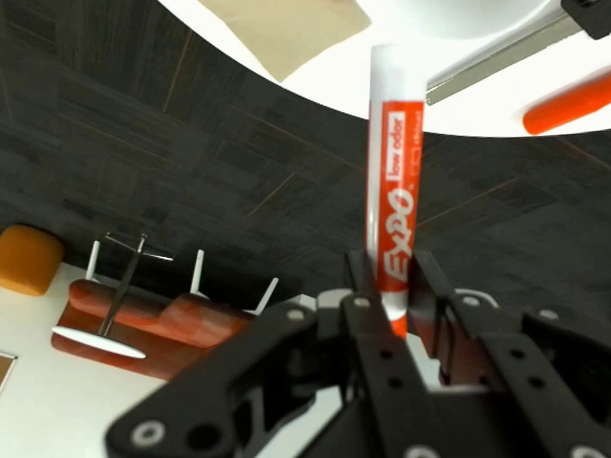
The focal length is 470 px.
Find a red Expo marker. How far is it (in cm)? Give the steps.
Location: (400, 159)
Edges: (366, 189), (418, 191)
Apparent size = sqrt((418 - 366)**2 + (191 - 189)**2) = 52 px
Physical size ~ 1.7 cm
Distance = focal length * physical size / apparent size = 470 * 1.7 / 52 = 15.4 cm
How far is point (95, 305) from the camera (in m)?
5.035
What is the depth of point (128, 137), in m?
2.463
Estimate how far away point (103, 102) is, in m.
2.171
